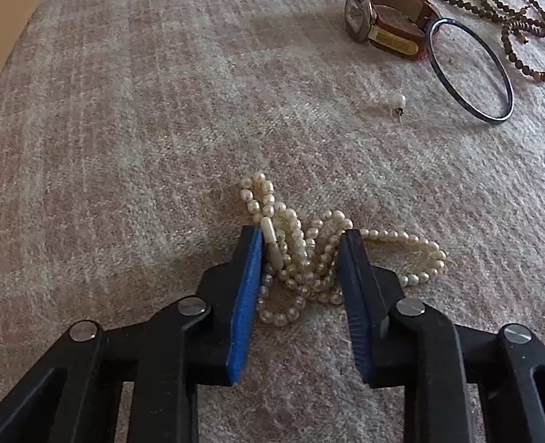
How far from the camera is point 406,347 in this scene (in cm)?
7.4

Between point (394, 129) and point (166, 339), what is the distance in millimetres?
128

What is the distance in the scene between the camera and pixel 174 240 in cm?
12.1

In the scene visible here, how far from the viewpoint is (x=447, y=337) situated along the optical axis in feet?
0.227

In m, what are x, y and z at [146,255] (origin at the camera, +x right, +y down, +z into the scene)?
(-0.043, 0.013, 0.118)

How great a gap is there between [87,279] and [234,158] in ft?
0.234

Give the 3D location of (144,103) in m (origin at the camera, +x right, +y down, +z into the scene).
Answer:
(-0.056, -0.049, 0.143)

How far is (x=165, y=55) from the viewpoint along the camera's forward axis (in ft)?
0.515

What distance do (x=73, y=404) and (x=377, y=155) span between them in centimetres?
13.6

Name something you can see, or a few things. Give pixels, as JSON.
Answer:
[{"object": "bunched pearl necklace", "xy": [314, 258]}]

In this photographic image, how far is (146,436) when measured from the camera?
0.052 m

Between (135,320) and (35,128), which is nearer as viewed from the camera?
(135,320)

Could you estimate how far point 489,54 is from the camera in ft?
0.584

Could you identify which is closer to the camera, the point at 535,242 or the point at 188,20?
the point at 535,242

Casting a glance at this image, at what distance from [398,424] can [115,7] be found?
0.805ft

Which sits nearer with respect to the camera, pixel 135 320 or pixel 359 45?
pixel 135 320

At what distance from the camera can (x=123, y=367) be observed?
2.89 inches

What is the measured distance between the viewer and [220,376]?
72 mm
